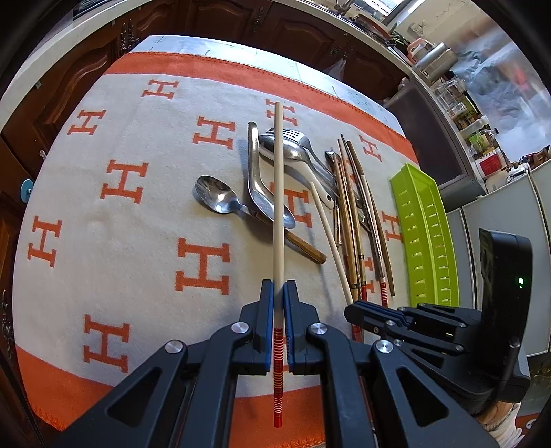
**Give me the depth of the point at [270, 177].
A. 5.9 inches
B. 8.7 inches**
B

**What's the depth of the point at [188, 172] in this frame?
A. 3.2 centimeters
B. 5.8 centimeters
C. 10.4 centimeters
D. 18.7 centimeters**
D

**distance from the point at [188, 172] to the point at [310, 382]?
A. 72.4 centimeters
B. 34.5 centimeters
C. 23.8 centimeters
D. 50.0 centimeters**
C

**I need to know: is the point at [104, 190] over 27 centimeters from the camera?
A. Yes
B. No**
B

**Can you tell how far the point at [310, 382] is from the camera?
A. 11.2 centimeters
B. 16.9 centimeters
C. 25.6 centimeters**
B

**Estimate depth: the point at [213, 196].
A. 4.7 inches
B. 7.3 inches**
B

